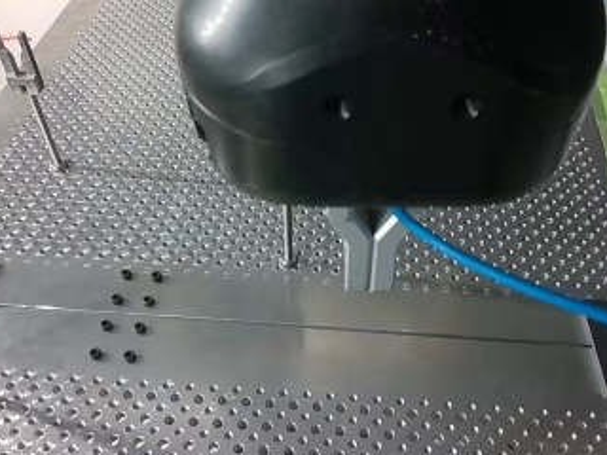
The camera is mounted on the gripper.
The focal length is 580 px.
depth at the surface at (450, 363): 511 millimetres
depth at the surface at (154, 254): 598 millimetres
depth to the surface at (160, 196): 659 millimetres
